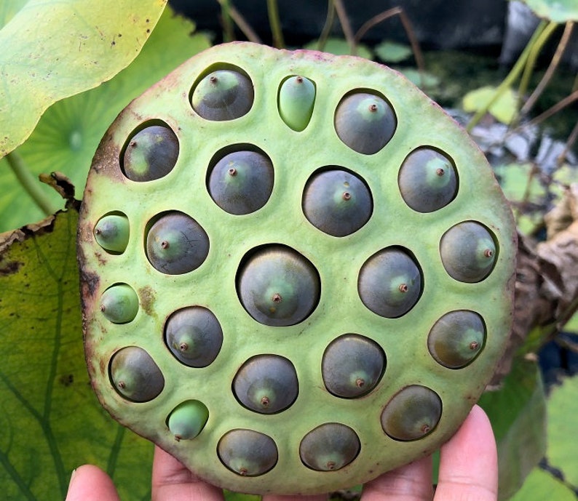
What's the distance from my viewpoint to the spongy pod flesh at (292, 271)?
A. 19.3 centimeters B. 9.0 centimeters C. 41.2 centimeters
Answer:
A
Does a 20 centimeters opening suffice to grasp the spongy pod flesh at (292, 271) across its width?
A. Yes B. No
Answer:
A
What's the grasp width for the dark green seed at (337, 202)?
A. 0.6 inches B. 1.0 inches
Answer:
A
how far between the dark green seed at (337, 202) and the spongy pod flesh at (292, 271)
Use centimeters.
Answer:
1.8 centimeters.
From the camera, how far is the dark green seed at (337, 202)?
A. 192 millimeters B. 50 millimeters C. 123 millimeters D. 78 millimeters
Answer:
A
